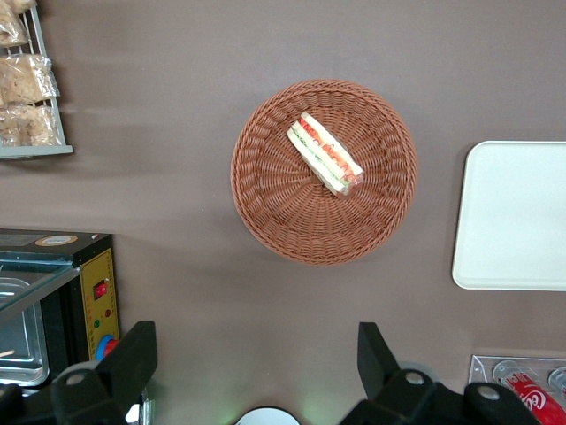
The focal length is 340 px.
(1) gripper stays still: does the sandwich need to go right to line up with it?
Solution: No
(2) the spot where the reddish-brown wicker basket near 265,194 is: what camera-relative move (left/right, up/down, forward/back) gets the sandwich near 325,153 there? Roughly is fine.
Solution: 0.09 metres to the left, 0.05 metres down, 0.10 metres forward
